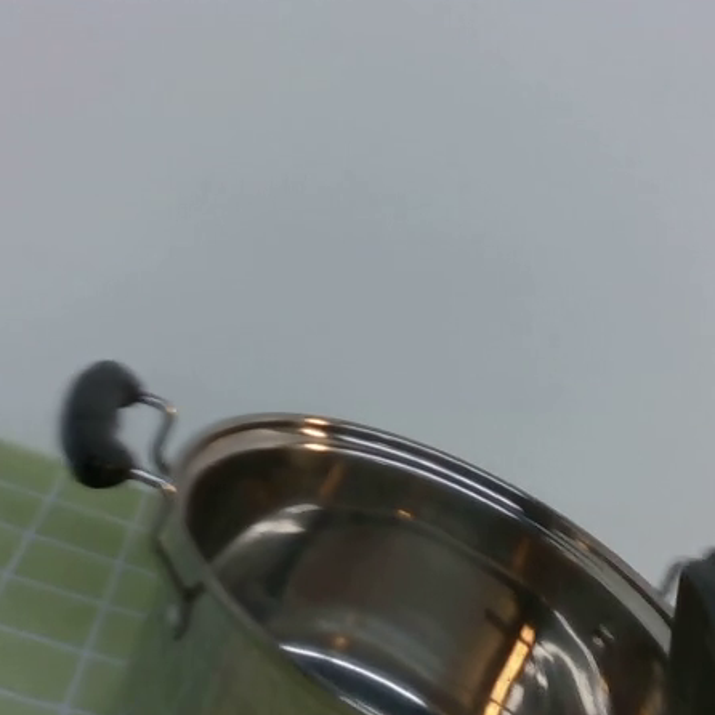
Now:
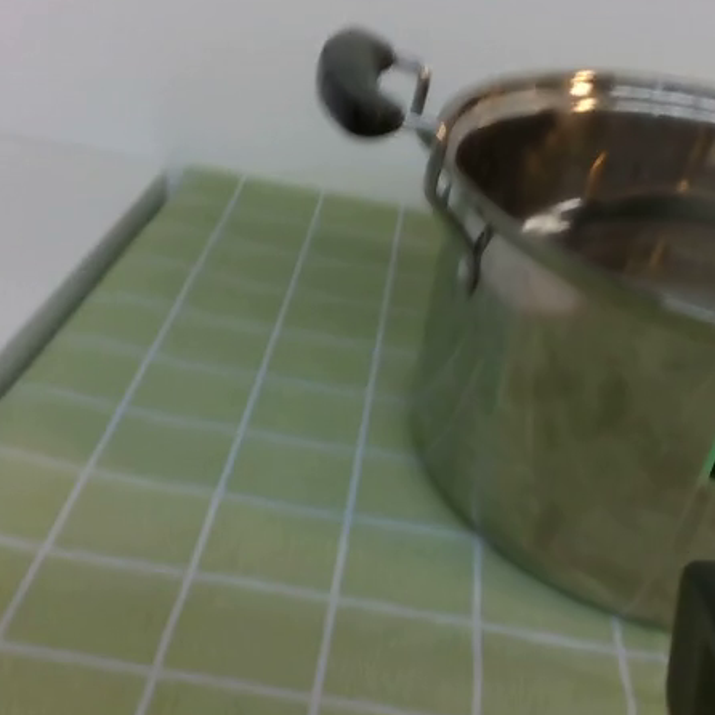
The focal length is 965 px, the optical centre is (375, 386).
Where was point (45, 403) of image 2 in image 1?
out of view
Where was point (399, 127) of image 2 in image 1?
[129, 484]
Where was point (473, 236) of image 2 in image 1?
[186, 584]
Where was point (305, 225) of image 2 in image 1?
[40, 499]
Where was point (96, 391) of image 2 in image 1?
out of view
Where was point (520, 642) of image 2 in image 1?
out of view
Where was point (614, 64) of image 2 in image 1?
[359, 399]
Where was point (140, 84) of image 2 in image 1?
out of view
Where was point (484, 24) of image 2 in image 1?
[248, 344]
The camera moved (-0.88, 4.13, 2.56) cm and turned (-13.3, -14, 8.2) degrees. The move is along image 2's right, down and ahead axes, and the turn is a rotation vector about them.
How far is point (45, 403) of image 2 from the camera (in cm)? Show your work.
Match in image 1: out of view, so can't triangulate
Depth by eye: about 39.2 cm
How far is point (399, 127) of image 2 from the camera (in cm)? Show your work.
Match in image 1: (129, 484)
Lens distortion: small
Corrected for the turn = (129, 484) rotated by (13.3, 14, -8.2) degrees = (370, 276)
Disparity in y = 276 - 127 = 149 px
Pixels from centre = 276 - 386 = -110 px
Depth = (focal length * move down - pixels from centre * move ahead) / disparity = (965 * 4.13 - (-110) * 2.56) / 149 = (3985.45 - (-281.6)) / 149 = 4267.05 / 149 = 28.6 cm
